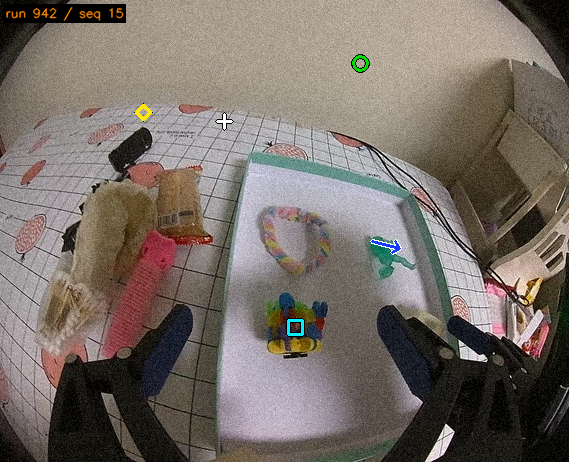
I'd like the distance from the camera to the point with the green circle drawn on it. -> 28.1cm.
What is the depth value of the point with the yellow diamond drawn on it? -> 29.6cm.
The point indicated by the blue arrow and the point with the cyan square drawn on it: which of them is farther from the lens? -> The point indicated by the blue arrow.
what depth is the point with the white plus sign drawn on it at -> 31.3cm.
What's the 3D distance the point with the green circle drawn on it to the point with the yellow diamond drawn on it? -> 41.8cm.
